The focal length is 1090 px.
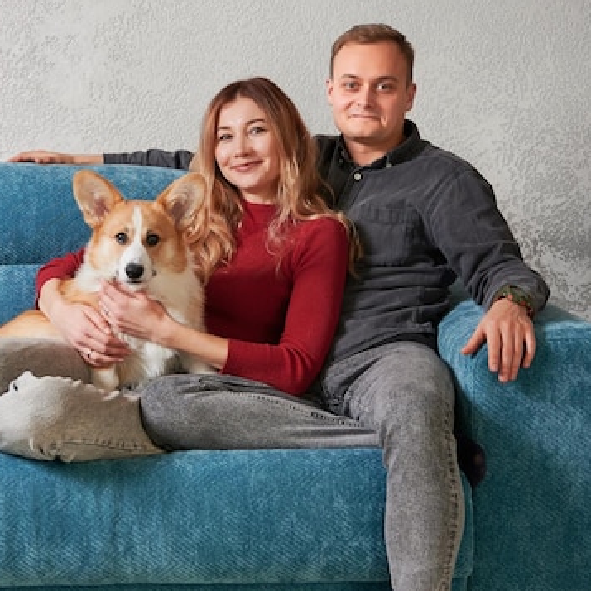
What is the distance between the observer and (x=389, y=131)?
2184 mm

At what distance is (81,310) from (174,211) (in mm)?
255

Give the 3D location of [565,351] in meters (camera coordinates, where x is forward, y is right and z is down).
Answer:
(1.79, 0.44, 0.09)

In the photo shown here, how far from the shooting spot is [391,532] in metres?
1.67

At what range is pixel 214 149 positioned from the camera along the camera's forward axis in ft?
6.98

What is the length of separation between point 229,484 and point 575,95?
4.91 ft

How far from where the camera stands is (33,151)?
254cm

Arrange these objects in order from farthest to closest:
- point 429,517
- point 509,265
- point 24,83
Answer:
point 24,83
point 509,265
point 429,517

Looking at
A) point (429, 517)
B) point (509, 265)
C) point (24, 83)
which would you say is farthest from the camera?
point (24, 83)

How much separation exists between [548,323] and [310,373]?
425 millimetres

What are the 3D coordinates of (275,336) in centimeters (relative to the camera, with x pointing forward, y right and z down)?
(212, -4, 8)

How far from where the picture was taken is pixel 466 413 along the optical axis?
1802 millimetres

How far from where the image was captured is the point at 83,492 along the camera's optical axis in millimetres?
1704

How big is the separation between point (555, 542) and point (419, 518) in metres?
0.29

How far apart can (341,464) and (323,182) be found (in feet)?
2.22

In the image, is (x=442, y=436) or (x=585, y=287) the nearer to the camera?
(x=442, y=436)

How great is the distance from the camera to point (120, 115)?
2.64 m

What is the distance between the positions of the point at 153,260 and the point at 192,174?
0.17 metres

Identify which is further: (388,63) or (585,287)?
(585,287)

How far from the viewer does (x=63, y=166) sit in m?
2.38

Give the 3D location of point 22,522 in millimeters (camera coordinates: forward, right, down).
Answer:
(1689, -422, 350)

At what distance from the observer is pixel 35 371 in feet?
6.03
